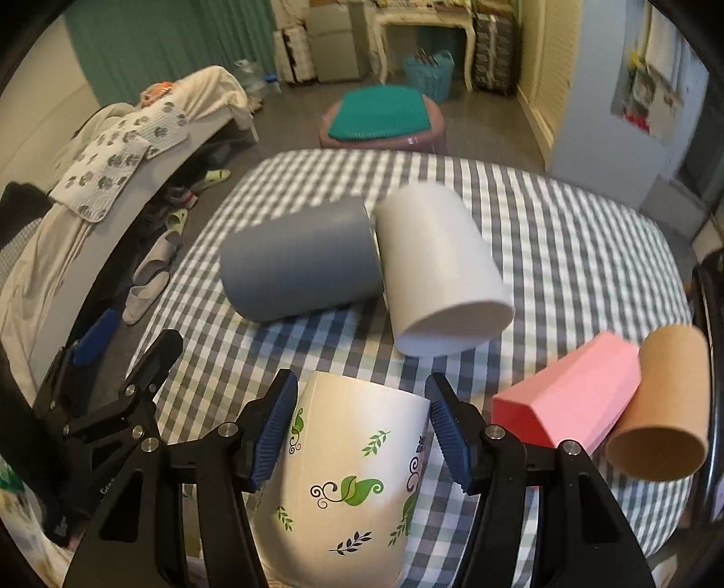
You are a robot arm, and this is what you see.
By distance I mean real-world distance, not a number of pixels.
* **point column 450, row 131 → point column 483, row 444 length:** 160.9 centimeters
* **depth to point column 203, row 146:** 138.3 centimeters
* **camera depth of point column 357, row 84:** 181.8 centimeters
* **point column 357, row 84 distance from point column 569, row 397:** 256.2 centimeters
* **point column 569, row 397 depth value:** 10.1 centimeters
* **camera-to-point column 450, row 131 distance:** 125.9 centimeters
